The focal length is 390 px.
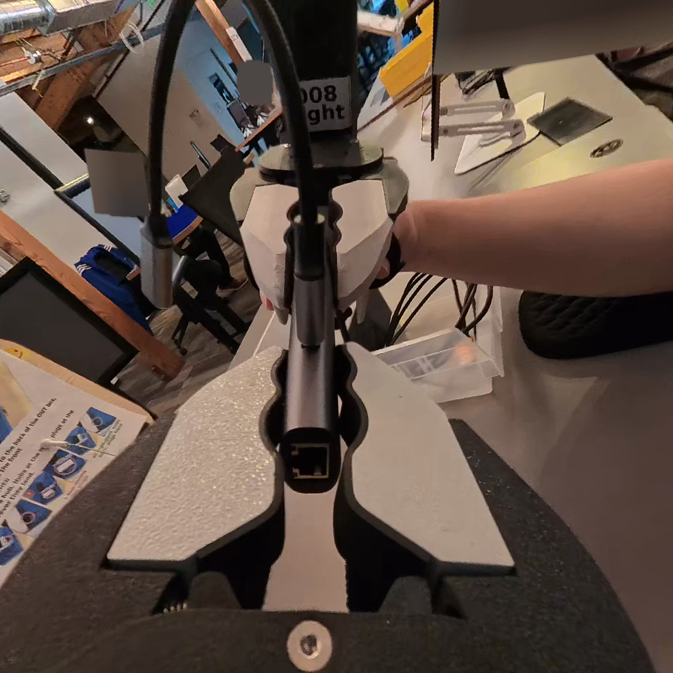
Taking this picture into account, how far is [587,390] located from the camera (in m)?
0.333

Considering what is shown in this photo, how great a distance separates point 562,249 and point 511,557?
30.3 cm

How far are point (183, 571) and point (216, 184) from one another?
5.264ft

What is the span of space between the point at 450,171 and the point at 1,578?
39.48 inches

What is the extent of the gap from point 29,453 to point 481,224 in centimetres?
47.7

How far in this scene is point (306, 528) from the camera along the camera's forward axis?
15.25 inches

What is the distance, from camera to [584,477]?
0.284 meters

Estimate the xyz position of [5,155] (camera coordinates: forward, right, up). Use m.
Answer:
(4.517, -3.878, 2.077)

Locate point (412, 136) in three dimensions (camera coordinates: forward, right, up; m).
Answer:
(1.279, 0.227, 0.607)

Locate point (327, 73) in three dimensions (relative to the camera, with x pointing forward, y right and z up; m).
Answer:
(0.226, -0.006, 0.141)

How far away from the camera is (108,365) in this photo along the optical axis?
939 mm

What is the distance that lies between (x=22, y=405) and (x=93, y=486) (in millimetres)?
435

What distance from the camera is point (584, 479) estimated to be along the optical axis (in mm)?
283

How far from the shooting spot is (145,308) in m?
3.339

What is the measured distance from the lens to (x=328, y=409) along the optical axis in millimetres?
95

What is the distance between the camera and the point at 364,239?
0.555 ft

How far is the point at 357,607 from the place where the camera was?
0.294 metres

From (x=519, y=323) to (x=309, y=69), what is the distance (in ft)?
1.067
